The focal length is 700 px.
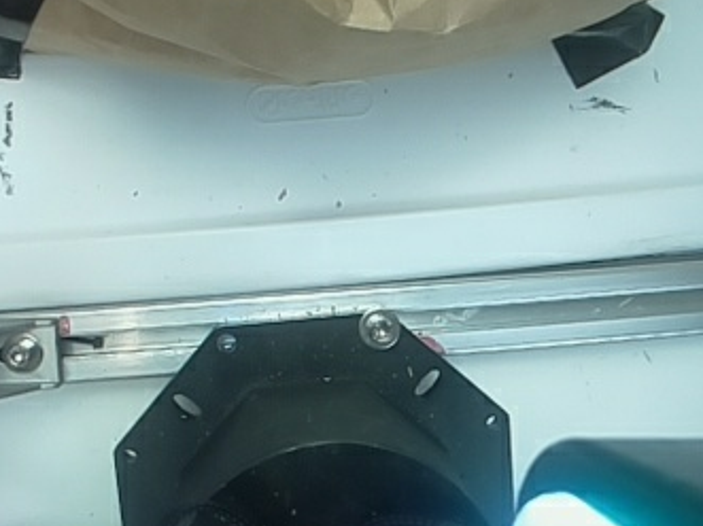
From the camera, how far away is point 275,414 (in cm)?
25.0

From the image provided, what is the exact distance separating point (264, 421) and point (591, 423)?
0.15 metres

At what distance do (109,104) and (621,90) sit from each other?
21.5 cm

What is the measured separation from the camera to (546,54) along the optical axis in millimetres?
306

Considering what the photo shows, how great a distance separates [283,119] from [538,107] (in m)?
0.11

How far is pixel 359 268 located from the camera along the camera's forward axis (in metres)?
0.30

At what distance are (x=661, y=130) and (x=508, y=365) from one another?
0.12 meters

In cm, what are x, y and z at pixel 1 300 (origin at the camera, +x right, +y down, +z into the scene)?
(-14.9, 1.6, 28.2)

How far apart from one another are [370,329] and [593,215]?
0.349ft

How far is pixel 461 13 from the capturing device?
160 millimetres

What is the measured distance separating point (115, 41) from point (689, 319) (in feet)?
0.85

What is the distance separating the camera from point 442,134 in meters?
0.30

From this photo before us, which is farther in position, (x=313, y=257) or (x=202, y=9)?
(x=313, y=257)

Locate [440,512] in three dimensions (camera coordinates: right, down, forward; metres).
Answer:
(0.027, 0.075, 0.217)

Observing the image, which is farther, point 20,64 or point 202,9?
point 20,64

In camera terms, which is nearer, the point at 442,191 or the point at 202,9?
the point at 202,9

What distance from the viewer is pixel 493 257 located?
1.009 ft

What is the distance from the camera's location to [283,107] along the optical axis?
0.959ft

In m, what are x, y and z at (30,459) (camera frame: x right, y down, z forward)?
(-0.144, 0.090, 0.299)

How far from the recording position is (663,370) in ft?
1.07

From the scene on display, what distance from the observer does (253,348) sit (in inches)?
11.36
